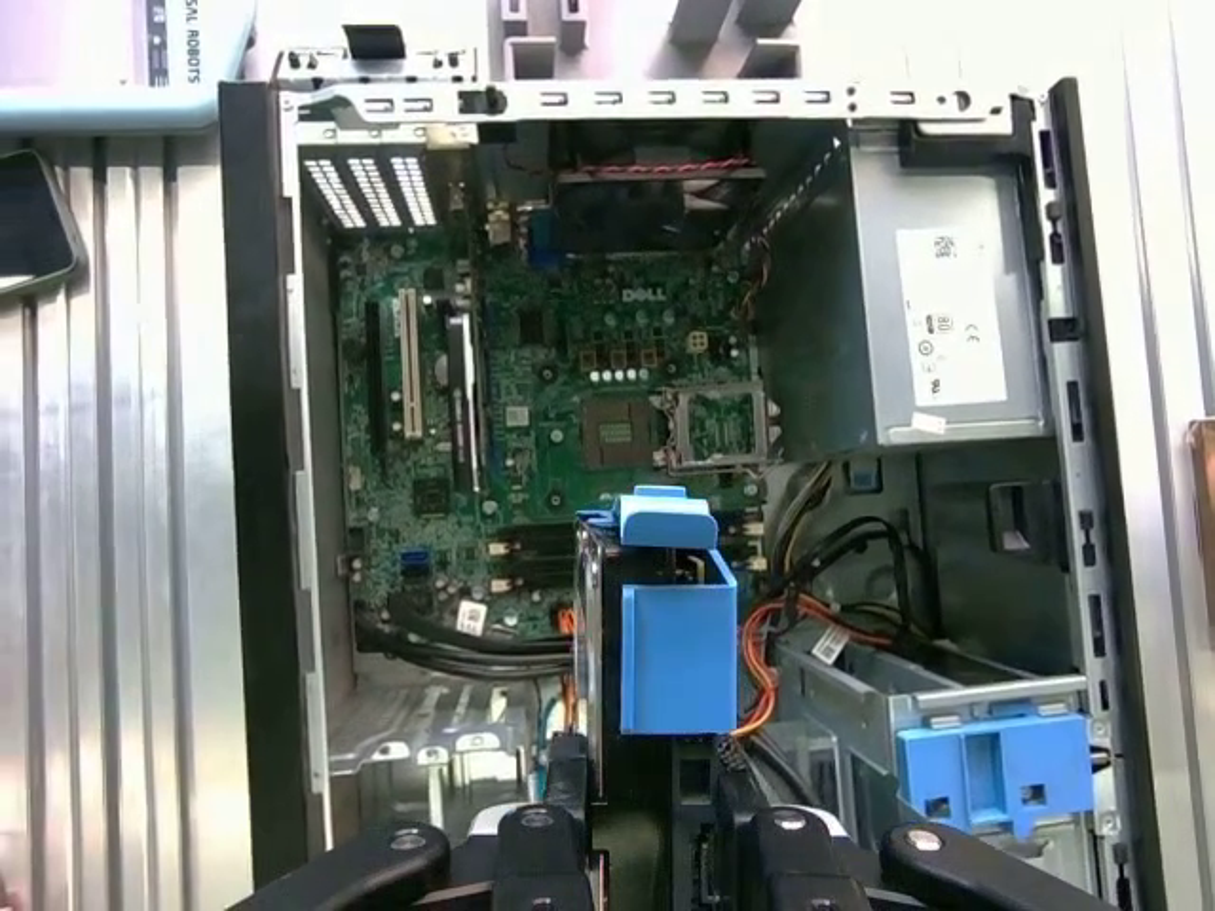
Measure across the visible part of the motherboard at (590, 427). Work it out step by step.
True size ≈ 24.4 cm
Edge pixels: (345, 437), (768, 421)
Size in pixels = √((768 − 345)² + (437 − 421)²) = 423 px
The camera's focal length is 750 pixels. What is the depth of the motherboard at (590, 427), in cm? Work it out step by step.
Depth = focal length × true size ÷ size in pixels = 750 × 24.4 ÷ 423 = 43.3 cm
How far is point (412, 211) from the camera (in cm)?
41.4
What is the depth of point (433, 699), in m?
0.388
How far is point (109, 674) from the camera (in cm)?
42.5
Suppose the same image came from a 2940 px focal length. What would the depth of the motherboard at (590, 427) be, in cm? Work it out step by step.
Depth = focal length × true size ÷ size in pixels = 2940 × 24.4 ÷ 423 = 169.6 cm
